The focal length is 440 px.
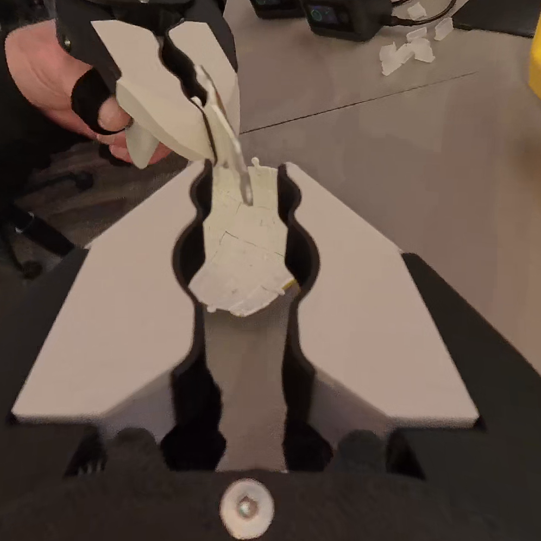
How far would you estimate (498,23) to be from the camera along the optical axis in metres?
0.331

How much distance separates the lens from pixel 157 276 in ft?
0.285

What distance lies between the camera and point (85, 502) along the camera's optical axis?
0.053m

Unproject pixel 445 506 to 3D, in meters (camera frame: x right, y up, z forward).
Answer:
(0.020, -0.026, 0.056)

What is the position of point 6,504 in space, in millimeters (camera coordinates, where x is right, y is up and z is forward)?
(-32, -28, 56)

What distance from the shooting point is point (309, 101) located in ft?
1.246

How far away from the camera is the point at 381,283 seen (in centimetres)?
8.9

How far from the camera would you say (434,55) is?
346 millimetres

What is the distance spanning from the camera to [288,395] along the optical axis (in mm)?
84

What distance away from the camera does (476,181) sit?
0.272m

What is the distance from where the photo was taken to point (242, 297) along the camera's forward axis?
27.8cm
